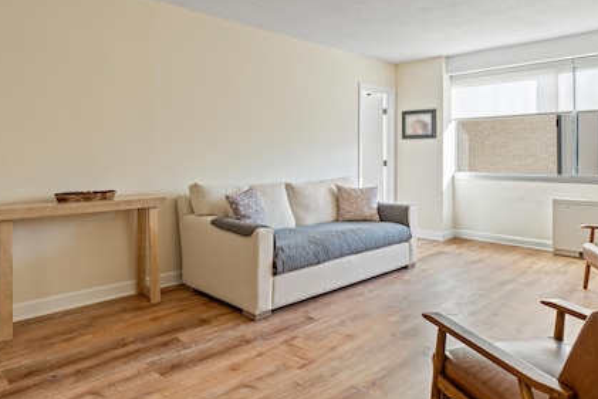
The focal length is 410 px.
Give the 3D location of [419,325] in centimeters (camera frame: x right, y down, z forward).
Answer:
(82, 86, 304)

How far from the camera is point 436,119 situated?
5852mm

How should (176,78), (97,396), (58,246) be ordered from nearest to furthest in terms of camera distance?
(97,396)
(58,246)
(176,78)

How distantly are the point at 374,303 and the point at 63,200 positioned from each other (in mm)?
2501

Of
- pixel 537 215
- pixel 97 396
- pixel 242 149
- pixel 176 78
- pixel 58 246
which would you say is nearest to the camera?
pixel 97 396

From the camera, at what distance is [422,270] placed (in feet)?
14.6

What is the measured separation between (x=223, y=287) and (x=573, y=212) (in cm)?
418

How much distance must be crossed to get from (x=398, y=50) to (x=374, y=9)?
1681 mm

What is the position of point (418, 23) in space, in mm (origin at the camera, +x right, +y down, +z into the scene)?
(1229, -1845, 4263)

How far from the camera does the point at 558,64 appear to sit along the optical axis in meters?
5.10

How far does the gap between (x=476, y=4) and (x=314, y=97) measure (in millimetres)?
1946

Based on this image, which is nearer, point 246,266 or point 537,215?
point 246,266

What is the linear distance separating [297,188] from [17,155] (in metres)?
2.56

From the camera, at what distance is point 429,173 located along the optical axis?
19.7 feet

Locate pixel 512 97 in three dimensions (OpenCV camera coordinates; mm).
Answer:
(2735, -1348, 5503)

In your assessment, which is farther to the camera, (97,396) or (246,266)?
(246,266)

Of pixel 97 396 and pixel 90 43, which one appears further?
pixel 90 43

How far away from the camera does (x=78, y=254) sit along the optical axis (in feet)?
10.2

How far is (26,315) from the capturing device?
2883 mm

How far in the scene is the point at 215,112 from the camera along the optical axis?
394cm

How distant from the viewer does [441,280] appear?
13.5ft

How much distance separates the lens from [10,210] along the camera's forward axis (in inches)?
97.5

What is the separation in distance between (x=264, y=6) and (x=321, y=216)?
2171 mm
